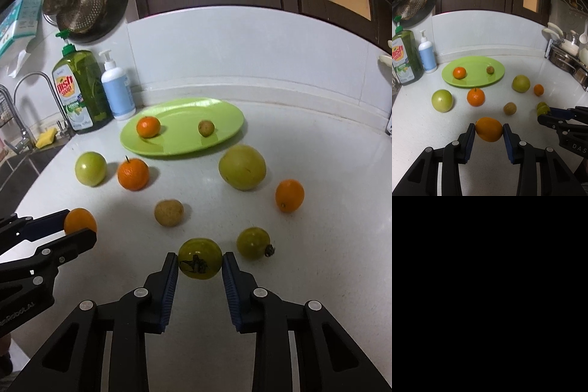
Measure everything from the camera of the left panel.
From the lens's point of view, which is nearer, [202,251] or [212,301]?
[202,251]

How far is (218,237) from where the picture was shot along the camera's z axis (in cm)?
17.2

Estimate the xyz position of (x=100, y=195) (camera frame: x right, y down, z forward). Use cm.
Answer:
(-13.2, -0.3, 23.3)

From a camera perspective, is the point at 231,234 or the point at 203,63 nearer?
the point at 231,234

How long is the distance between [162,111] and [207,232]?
0.976ft

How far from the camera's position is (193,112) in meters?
0.355

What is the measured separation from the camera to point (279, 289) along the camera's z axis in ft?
0.428

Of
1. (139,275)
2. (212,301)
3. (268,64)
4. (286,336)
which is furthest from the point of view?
(268,64)

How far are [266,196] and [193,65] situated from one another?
36.0cm

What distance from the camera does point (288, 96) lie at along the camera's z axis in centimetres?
35.6

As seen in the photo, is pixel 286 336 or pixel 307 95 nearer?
pixel 286 336

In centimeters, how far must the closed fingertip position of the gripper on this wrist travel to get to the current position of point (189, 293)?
4.0

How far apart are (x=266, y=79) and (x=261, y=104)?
0.219 feet

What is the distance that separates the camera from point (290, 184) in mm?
169

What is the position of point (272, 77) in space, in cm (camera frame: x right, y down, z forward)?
(17.5, -28.0, 34.5)

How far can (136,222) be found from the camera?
0.194 meters

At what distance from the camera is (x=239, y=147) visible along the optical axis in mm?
189

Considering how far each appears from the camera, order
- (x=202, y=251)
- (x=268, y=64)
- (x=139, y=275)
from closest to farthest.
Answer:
(x=202, y=251) < (x=139, y=275) < (x=268, y=64)

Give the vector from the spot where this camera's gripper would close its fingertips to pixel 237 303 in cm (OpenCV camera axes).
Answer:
(1.5, 0.3, -5.7)

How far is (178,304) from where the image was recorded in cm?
13.3

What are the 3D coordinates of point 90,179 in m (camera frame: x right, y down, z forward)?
(-0.146, -0.024, 0.226)

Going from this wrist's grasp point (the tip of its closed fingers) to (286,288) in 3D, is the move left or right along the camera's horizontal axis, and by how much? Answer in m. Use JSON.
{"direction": "right", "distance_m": 0.073}

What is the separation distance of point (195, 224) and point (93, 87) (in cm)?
39.4

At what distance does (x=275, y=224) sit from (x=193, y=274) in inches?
4.16

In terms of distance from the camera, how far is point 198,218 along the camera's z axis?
18.9 centimetres

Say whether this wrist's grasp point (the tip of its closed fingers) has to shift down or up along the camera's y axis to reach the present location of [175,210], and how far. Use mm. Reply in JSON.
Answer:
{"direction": "up", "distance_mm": 31}

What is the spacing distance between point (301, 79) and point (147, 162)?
39.7 centimetres
